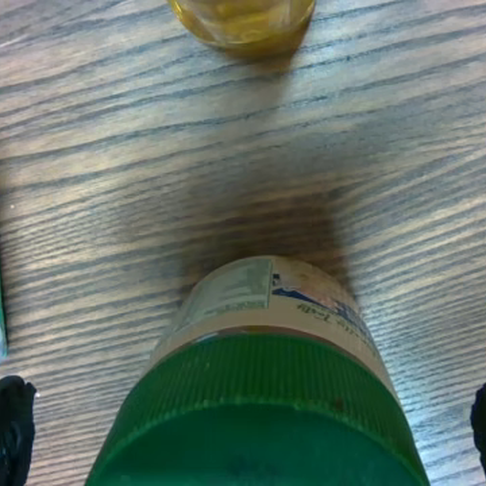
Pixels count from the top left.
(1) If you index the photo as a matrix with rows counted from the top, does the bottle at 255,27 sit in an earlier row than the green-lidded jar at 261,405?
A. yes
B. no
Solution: A
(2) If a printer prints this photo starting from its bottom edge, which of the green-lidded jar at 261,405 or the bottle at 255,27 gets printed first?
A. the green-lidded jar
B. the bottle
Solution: A
